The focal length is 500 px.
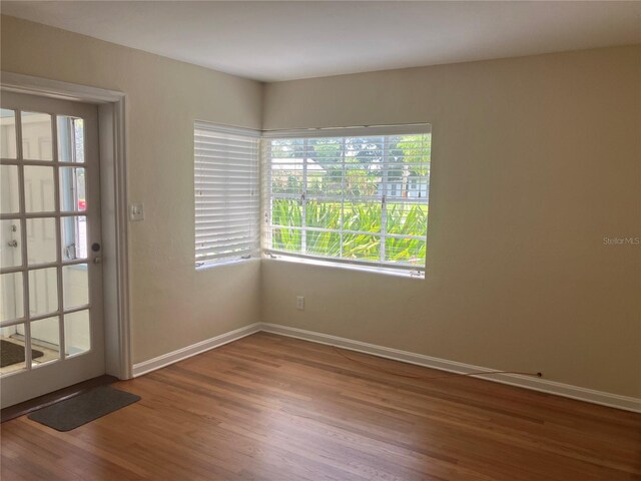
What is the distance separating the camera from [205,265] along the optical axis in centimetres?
433

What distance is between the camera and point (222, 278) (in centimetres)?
446

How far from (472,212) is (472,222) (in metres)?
0.08

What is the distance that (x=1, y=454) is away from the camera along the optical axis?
2.65 m

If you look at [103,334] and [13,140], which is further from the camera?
[103,334]

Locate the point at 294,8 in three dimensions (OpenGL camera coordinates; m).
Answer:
(-0.13, 1.20, -2.57)

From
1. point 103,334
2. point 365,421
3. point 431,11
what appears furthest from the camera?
point 103,334

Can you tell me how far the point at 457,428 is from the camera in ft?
9.96

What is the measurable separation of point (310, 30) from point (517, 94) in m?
1.58

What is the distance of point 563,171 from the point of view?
11.2 ft

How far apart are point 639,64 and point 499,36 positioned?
0.94m

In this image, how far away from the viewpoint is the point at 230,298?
457 centimetres

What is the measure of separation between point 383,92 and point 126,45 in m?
1.96

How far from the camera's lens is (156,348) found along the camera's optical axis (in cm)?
388

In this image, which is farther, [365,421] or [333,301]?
[333,301]

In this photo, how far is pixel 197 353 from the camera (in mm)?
4242

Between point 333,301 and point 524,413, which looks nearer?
point 524,413

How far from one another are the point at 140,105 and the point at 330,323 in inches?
95.0

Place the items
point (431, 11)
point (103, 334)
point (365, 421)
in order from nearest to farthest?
point (431, 11) < point (365, 421) < point (103, 334)

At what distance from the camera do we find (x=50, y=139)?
3217 millimetres

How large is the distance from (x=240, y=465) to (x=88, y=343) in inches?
66.0

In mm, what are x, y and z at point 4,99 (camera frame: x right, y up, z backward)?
(-1870, 833, -2936)

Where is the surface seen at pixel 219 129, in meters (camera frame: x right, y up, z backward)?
(-0.88, 0.96, -4.31)
